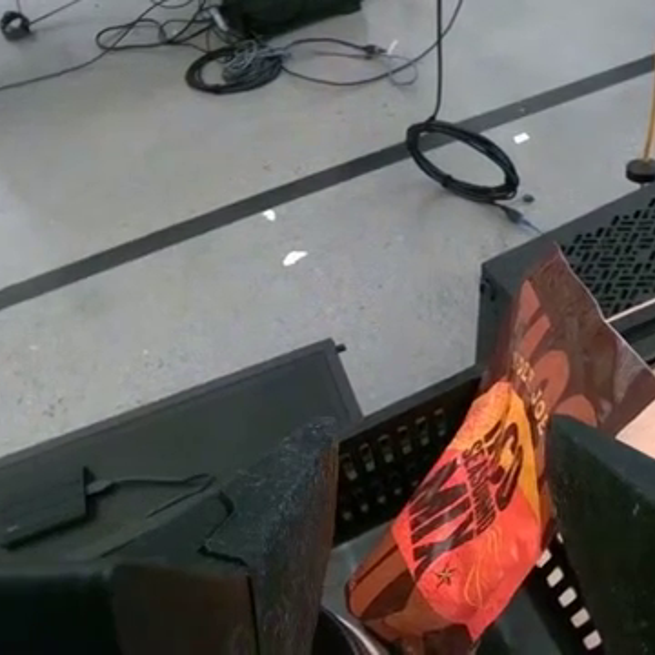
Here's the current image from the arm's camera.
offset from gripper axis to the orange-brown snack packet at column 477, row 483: right: 16 mm; down: 41 mm
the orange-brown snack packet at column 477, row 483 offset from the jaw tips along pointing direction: 46 mm
